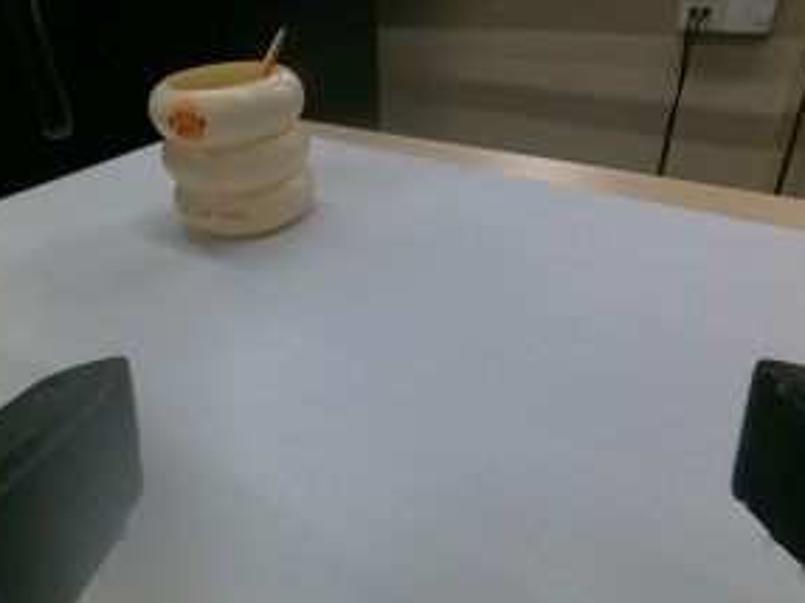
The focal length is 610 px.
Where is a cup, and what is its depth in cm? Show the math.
Location: (223, 114)
Endpoints: (161, 158), (309, 140)
Span in pixels = sqrt((309 - 161)^2 + (158 - 140)^2) = 149 px
Real span ≈ 10.0 cm
Distance from the camera = focal length * real span / span in pixels = 610 * 10.0 / 149 = 40.9 cm
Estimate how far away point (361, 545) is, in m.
0.214
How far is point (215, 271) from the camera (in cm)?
39.0
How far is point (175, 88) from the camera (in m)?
0.418
